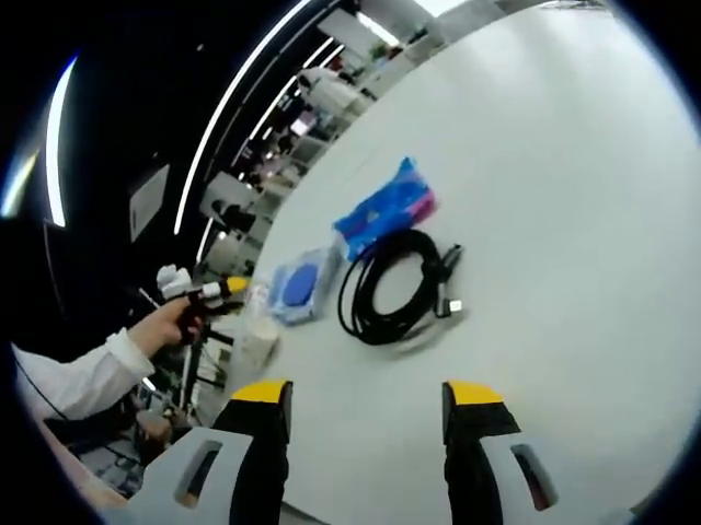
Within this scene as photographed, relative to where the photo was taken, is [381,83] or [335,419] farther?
[381,83]

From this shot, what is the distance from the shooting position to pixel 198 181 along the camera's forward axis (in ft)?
13.433

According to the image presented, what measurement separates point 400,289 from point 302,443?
0.204m

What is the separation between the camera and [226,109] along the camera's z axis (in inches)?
130.50

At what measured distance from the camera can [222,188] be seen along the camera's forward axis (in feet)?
14.238

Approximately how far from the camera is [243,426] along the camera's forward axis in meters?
0.062

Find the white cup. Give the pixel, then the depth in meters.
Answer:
(257, 341), 0.336 meters

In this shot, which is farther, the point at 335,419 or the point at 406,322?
the point at 335,419

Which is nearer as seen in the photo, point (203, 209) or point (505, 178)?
point (505, 178)

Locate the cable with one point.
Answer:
[394, 287]

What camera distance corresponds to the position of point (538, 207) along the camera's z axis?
0.128 metres

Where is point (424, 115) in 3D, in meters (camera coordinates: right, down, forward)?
(0.116, -0.297, 0.350)

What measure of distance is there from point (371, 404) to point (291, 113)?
3.546 meters

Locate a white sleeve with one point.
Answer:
[82, 372]

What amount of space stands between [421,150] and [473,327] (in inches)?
10.54

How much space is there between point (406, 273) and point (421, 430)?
0.134m

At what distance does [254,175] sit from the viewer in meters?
2.642

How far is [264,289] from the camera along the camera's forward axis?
19.30 inches

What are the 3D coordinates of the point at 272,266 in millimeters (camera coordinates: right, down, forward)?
(-274, -22, 665)

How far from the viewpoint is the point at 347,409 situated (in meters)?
0.184
